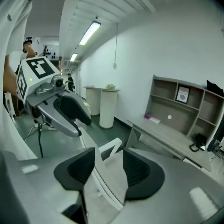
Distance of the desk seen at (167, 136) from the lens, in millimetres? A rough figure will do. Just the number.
570
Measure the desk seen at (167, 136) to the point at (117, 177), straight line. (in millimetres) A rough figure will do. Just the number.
606
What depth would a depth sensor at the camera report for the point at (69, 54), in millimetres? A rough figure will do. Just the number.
2759
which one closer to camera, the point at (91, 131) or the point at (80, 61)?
point at (91, 131)
